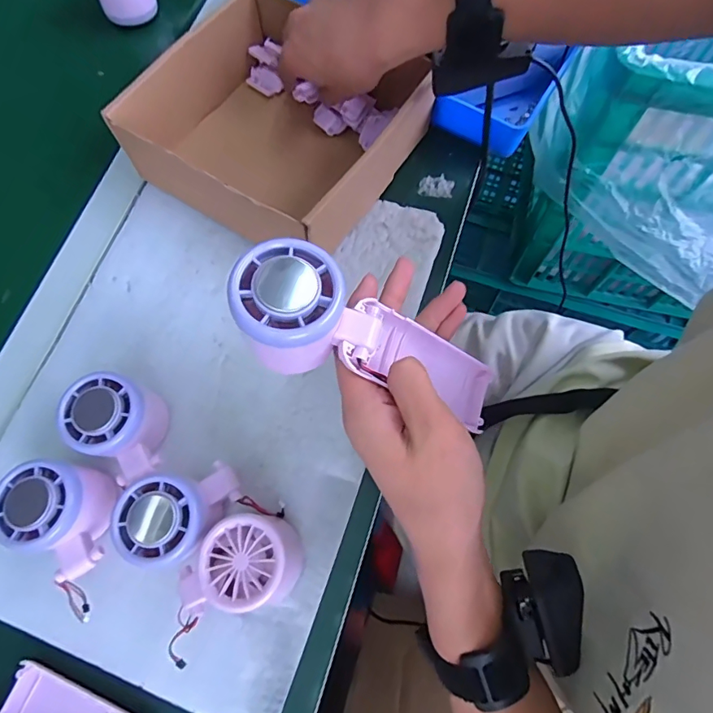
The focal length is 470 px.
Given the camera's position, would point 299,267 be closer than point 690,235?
Yes

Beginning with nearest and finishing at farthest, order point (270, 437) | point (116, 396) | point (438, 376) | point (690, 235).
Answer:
point (438, 376) < point (116, 396) < point (270, 437) < point (690, 235)

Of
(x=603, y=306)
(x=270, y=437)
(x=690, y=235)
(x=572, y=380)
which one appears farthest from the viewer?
(x=603, y=306)

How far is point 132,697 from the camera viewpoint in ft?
1.018

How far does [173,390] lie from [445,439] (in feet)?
0.779

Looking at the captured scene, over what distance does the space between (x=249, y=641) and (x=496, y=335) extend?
1.156 ft

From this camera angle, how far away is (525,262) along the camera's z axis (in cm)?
70.8

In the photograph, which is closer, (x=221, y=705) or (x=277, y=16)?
(x=221, y=705)

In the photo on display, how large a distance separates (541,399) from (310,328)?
11.76 inches

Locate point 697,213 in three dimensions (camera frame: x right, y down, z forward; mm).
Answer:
(369, -155, 501)

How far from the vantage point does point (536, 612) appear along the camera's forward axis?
0.258m

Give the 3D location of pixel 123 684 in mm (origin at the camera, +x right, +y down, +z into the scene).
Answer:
(-152, 214, 309)

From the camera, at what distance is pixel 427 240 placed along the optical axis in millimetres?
405

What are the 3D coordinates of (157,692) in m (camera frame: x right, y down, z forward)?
(-0.130, 0.219, 0.308)

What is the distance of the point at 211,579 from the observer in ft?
0.918

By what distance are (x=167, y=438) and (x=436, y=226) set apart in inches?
11.05

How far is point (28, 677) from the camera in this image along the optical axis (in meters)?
0.308

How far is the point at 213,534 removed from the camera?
0.288m

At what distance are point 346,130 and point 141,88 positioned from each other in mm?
178

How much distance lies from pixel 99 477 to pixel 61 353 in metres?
0.125

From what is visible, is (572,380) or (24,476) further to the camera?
(572,380)

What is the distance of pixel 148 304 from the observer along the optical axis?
0.400 m

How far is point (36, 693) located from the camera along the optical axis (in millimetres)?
304
